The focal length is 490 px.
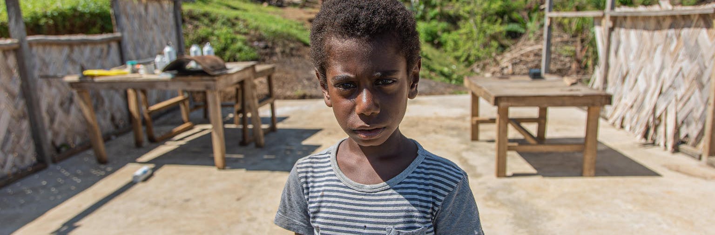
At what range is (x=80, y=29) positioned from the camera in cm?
969

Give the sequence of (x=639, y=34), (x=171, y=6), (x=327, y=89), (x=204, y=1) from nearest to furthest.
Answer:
(x=327, y=89) < (x=639, y=34) < (x=171, y=6) < (x=204, y=1)

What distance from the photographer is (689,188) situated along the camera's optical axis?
4.07m

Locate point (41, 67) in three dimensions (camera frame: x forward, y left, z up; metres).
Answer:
(5.22, 3.38, 0.54)

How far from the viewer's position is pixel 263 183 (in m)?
4.44

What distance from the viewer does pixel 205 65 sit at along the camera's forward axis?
4.61m

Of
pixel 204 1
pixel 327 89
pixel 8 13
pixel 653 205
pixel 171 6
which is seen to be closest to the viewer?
pixel 327 89

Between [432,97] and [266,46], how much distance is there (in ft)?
13.8

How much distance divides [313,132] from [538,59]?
6.18 m

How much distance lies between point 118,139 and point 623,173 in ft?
18.9

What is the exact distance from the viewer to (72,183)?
4570 mm

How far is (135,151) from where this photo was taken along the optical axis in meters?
5.67

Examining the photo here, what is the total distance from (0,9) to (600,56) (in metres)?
10.8

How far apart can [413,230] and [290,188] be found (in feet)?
1.44

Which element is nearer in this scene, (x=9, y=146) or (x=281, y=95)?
(x=9, y=146)

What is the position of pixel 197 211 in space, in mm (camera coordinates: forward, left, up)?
(3863, 1266, -743)

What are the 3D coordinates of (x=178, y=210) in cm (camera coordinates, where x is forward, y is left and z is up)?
(390, 143, -74)

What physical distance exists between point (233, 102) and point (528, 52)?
6772 mm

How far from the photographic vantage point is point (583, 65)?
31.6 feet

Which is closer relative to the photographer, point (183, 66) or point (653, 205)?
point (653, 205)

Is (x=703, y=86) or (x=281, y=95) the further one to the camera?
(x=281, y=95)

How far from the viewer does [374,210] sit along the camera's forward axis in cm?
150

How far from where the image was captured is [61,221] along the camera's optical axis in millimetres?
3711
